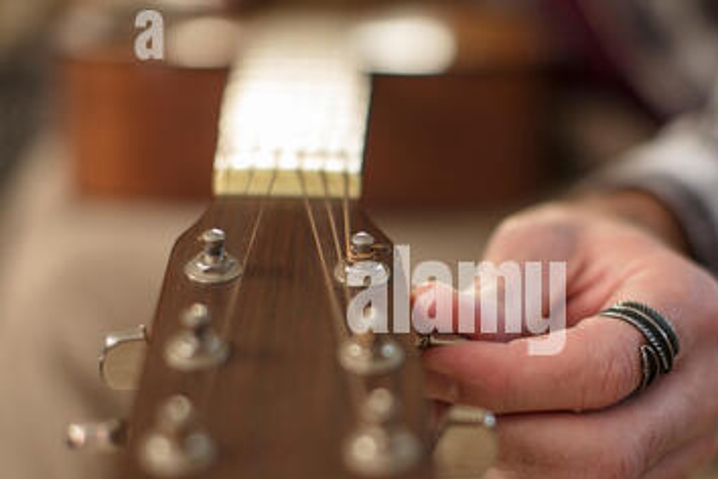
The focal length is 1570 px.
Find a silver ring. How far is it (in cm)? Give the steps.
Position in the image: (654, 337)
Edge pixels: (627, 301), (668, 372)
Size in the image = √((668 - 627)² + (372 - 301)²) = 82 px
Actual size ≈ 2.1 cm
Distance from the camera = focal length · actual size / size in the image = 1570 · 2.1 / 82 = 40.2 cm
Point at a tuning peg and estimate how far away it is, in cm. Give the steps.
Position in the image: (177, 443)
Edge pixels: (171, 477), (183, 396)
Size in the image = √((183 - 171)² + (477 - 396)²) = 82 px
Actual size ≈ 1.7 cm
Distance from the camera = focal length · actual size / size in the image = 1570 · 1.7 / 82 = 32.5 cm
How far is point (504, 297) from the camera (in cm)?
39.8
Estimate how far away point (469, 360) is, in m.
0.38
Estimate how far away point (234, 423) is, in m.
0.33
